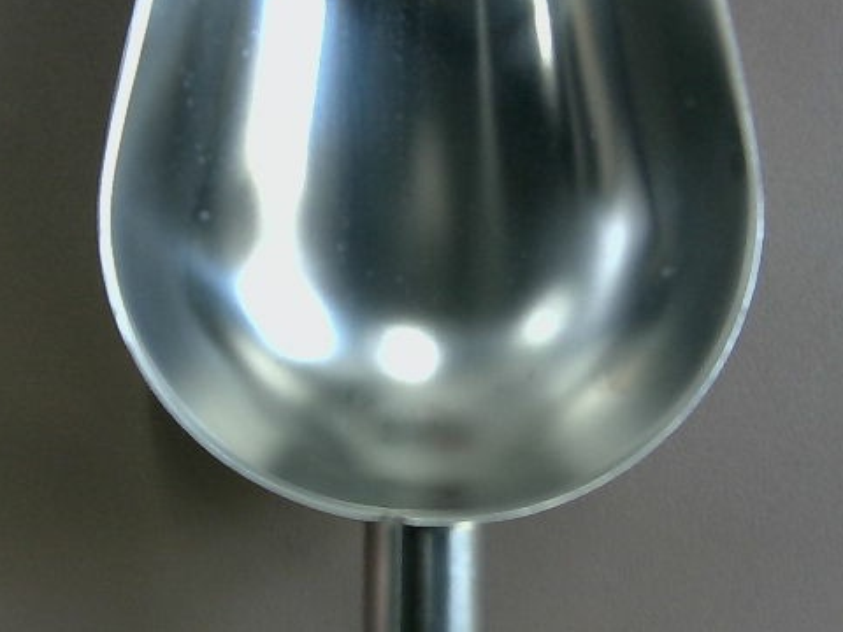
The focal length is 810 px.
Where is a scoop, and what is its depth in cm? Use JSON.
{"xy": [431, 185], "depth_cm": 14.9}
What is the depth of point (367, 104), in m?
0.150
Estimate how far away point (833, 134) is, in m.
0.164
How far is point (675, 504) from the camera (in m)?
0.169
